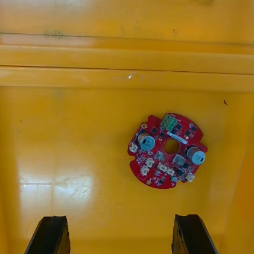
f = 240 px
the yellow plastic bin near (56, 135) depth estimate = 26.7 centimeters.
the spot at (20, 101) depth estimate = 24.7 centimeters.
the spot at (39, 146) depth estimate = 27.1 centimeters.
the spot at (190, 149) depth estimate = 27.6 centimeters.
